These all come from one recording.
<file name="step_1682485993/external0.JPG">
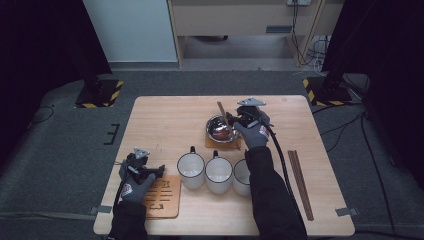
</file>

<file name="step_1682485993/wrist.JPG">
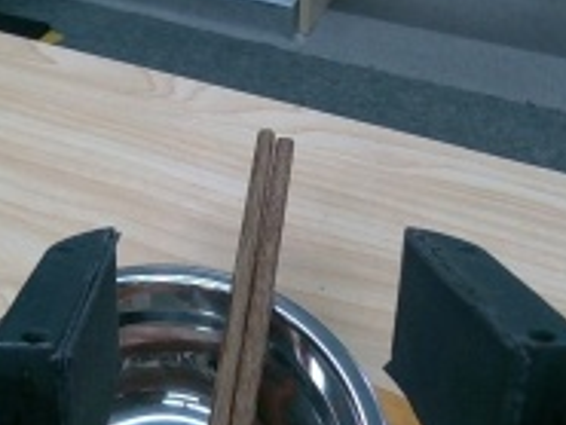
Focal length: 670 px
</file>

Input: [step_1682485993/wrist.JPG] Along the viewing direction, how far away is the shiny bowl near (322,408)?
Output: 20.1 centimeters.
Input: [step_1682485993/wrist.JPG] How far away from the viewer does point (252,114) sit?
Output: 36.7 centimeters.
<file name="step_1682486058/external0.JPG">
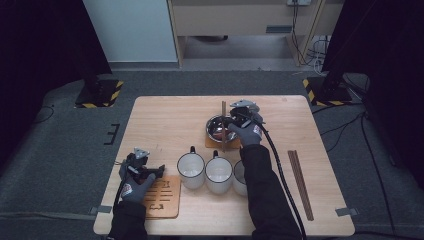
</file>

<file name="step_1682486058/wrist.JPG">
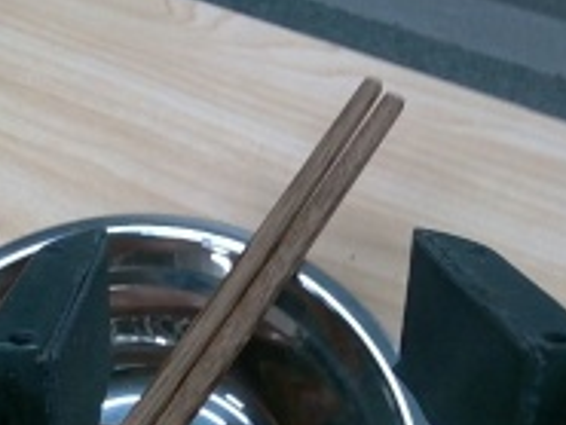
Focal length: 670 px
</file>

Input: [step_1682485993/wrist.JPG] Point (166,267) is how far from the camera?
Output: 22.3 centimeters.
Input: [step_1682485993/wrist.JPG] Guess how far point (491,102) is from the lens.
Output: 139.3 centimeters.
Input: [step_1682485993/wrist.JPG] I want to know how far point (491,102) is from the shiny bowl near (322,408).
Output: 128.7 centimeters.
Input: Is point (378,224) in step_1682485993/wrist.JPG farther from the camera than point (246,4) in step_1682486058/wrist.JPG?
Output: No.
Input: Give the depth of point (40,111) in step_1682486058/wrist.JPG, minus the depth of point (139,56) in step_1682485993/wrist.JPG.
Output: -120.0 centimeters.
